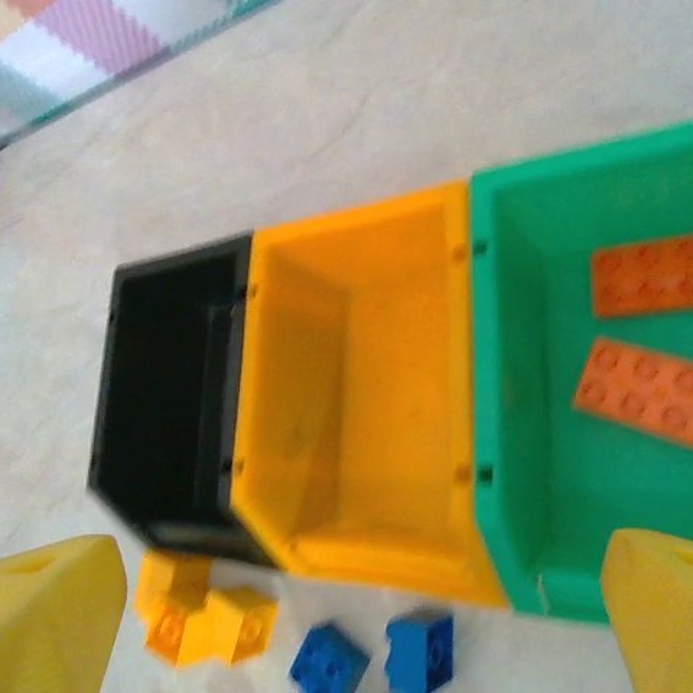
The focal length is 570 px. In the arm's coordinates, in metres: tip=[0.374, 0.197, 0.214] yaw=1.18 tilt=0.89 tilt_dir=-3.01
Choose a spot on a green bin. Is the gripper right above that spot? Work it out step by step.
Green bin: pixel (510, 433)
Where the gripper would land: (590, 528)
Error right in the picture ≈ -0.013 m
Error up in the picture ≈ 0.037 m
Picture right, in the arm's axes = (cos(yaw), sin(yaw)) = (cos(1.18), sin(1.18)) = (0.381, 0.925)
Picture up, in the arm's axes = (-sin(yaw), cos(yaw)) = (-0.925, 0.381)
Move = error right × picture right + error up × picture up = -0.013 × (0.381, 0.925) + 0.037 × (-0.925, 0.381) = (-0.039, 0.002) m
Target = tip + move = (0.374, 0.197) + (-0.039, 0.002) = (0.335, 0.199) m
Length of the move = √((-0.039)² + 0.002²) = 0.039 m
Lined up (within 0.02 m)? 0.039 ≥ 0.02, so no
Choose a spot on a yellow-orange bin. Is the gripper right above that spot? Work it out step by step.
Yellow-orange bin: pixel (344, 417)
Where the gripper would land: (590, 528)
Error right in the picture ≈ -0.130 m
Error up in the picture ≈ 0.062 m
Picture right, in the arm's axes = (cos(yaw), sin(yaw)) = (cos(1.18), sin(1.18)) = (0.381, 0.925)
Picture up, in the arm's axes = (-sin(yaw), cos(yaw)) = (-0.925, 0.381)
Move = error right × picture right + error up × picture up = -0.130 × (0.381, 0.925) + 0.062 × (-0.925, 0.381) = (-0.107, -0.097) m
Target = tip + move = (0.374, 0.197) + (-0.107, -0.097) = (0.267, 0.100) m
Length of the move = √((-0.107)² + (-0.097)²) = 0.144 m
Lined up (within 0.02 m)? 0.144 ≥ 0.02, so no
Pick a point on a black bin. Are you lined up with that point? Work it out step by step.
Black bin: pixel (163, 417)
Where the gripper would land: (590, 528)
Error right in the picture ≈ -0.255 m
Error up in the picture ≈ 0.069 m
Picture right, in the arm's axes = (cos(yaw), sin(yaw)) = (cos(1.18), sin(1.18)) = (0.381, 0.925)
Picture up, in the arm's axes = (-sin(yaw), cos(yaw)) = (-0.925, 0.381)
Move = error right × picture right + error up × picture up = -0.255 × (0.381, 0.925) + 0.069 × (-0.925, 0.381) = (-0.161, -0.210) m
Target = tip + move = (0.374, 0.197) + (-0.161, -0.210) = (0.213, -0.013) m
Length of the move = √((-0.161)² + (-0.210)²) = 0.265 m
Lined up (within 0.02 m)? 0.265 ≥ 0.02, so no
